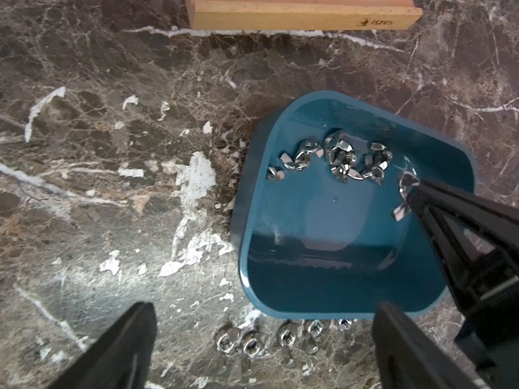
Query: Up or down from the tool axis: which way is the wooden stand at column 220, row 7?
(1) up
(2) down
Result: 1
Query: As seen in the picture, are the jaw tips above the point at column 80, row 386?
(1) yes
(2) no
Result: 1
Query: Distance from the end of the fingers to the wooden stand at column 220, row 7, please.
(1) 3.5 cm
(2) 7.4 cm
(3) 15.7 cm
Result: 3
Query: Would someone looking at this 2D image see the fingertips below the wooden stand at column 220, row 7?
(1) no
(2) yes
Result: 2
